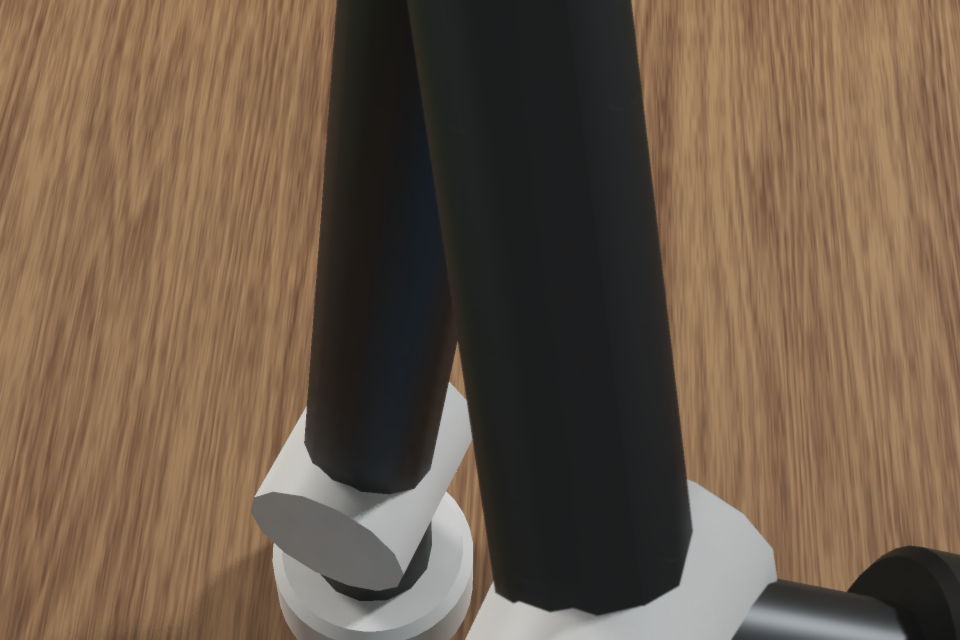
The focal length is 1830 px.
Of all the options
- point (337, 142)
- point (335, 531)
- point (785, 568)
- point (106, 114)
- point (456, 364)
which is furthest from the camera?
point (106, 114)

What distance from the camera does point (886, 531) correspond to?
2.481 ft

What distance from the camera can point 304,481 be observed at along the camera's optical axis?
2.043ft

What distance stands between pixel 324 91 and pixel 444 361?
1.144ft

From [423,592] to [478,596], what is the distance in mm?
44

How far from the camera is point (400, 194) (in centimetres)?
46.9

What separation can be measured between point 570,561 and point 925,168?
0.53 metres

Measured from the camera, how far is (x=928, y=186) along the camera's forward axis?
0.85m

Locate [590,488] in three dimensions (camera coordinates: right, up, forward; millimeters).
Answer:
(23, -35, 379)

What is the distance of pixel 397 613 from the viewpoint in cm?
69.5

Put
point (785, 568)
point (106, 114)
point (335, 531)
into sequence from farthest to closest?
1. point (106, 114)
2. point (785, 568)
3. point (335, 531)

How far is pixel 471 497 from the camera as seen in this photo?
0.76 metres

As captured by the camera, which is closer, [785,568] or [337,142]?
[337,142]

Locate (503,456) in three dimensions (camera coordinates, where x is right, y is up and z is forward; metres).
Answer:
(0.005, -0.029, 0.384)

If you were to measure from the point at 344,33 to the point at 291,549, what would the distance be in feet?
0.89

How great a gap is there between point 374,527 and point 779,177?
326mm

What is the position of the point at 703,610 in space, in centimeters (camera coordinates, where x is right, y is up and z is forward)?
(4.8, -6.2, 39.3)

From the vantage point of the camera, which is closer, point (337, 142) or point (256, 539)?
point (337, 142)

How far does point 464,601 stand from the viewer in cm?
71.4

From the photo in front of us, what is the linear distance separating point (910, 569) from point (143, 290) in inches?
18.37

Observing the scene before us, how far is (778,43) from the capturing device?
0.90 m

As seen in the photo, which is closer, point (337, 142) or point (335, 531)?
point (337, 142)

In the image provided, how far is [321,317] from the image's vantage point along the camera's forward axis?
0.55 m
